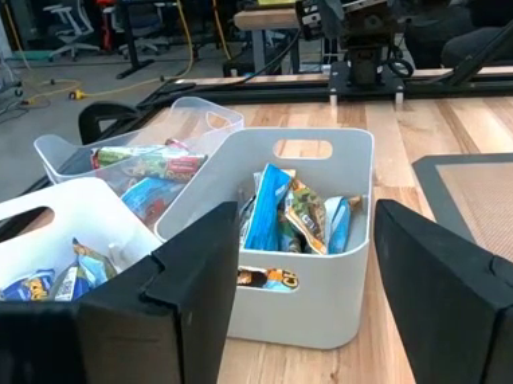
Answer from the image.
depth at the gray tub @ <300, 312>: 0.259 m.
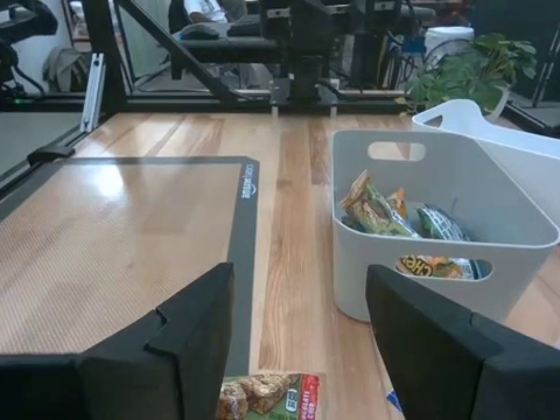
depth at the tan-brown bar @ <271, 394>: 0.205 m.
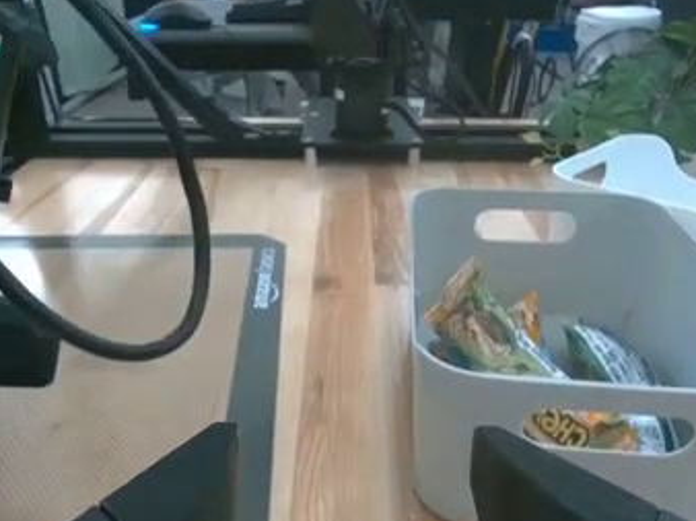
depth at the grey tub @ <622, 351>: 0.349 m.
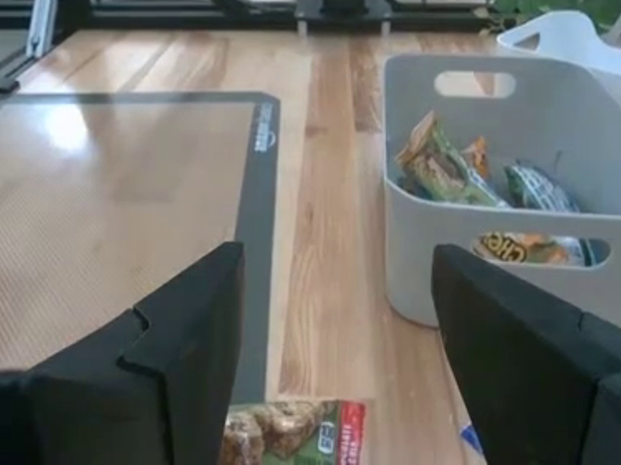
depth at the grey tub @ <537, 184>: 0.345 m.
